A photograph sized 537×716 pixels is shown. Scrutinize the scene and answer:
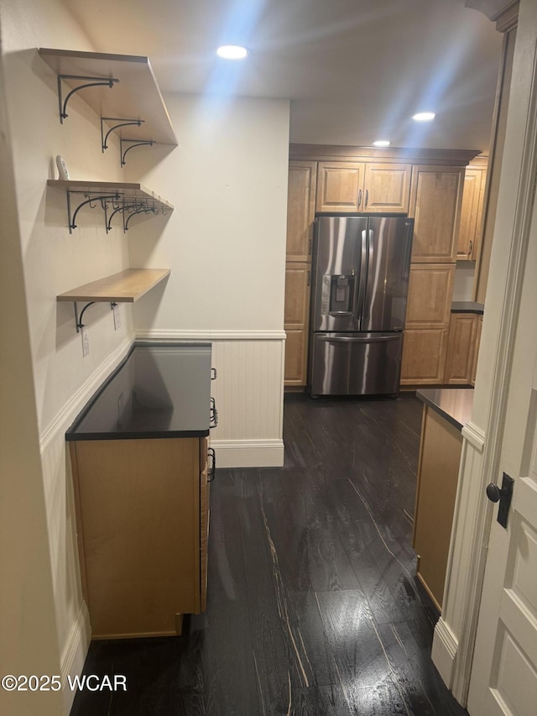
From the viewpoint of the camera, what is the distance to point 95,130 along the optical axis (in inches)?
85.9

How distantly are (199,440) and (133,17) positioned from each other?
1644 millimetres

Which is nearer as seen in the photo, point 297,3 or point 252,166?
point 297,3

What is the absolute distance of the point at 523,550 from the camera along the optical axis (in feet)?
4.40

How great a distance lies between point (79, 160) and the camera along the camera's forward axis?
6.29 feet

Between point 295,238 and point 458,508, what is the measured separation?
336 centimetres

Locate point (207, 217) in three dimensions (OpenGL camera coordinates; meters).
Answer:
(-0.38, 0.89, -3.09)

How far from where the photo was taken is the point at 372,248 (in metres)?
4.53

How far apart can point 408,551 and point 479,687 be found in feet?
3.16

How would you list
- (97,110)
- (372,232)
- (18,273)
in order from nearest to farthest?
(18,273), (97,110), (372,232)

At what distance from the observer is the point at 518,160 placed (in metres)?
1.35

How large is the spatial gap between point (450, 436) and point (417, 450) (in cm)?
193

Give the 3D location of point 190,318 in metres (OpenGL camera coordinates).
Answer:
(-0.51, 0.26, -3.21)

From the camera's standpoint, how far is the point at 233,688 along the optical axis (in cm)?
173

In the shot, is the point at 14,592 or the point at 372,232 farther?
the point at 372,232

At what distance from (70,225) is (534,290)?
5.01ft

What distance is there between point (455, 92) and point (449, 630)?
2.68 metres

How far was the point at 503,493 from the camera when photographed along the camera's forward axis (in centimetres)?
141

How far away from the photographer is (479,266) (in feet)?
5.79

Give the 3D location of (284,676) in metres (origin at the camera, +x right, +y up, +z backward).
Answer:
(0.06, -1.16, -1.78)

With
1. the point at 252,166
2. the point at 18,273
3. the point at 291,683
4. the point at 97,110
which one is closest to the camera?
the point at 18,273

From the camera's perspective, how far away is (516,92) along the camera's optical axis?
1360 millimetres

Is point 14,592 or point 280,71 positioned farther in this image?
point 280,71
